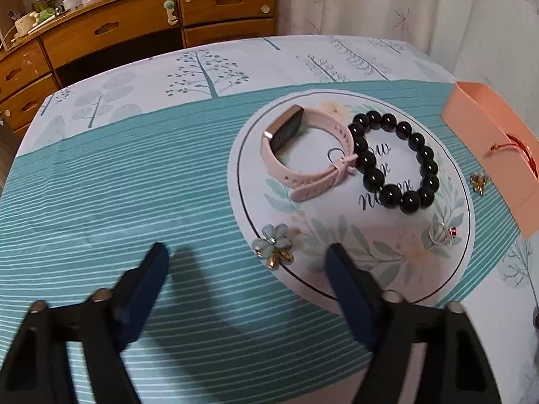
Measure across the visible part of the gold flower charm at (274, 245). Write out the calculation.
Real size ~ 2.1 cm
Endpoints: (253, 251), (291, 242)
Size in the image = sqrt((291 - 253)**2 + (251 - 242)**2) = 39 px
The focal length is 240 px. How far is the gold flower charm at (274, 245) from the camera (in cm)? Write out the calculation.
Distance = focal length * real size / size in the image = 240 * 2.1 / 39 = 12.9 cm
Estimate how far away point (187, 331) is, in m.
0.102
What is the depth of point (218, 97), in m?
0.212
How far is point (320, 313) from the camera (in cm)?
10.5
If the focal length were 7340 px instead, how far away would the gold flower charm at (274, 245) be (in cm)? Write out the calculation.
Distance = focal length * real size / size in the image = 7340 * 2.1 / 39 = 395.2 cm
